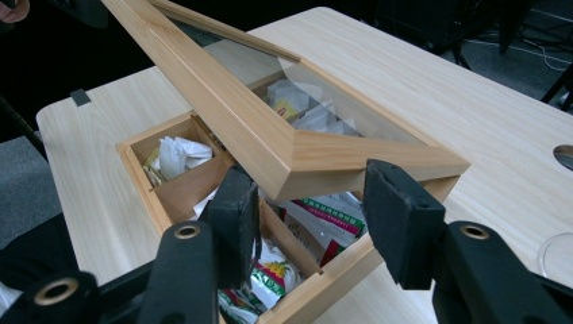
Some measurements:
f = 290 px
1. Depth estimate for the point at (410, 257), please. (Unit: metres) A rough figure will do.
It's 0.07 m away.
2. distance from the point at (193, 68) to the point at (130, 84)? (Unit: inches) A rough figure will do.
Just about 18 in.
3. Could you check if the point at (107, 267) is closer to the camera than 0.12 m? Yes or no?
No
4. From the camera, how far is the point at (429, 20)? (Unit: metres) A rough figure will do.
Roughly 1.58 m from the viewpoint.
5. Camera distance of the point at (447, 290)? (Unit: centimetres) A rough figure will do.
Around 6 cm.
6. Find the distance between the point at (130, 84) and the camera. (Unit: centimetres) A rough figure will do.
About 49 cm.
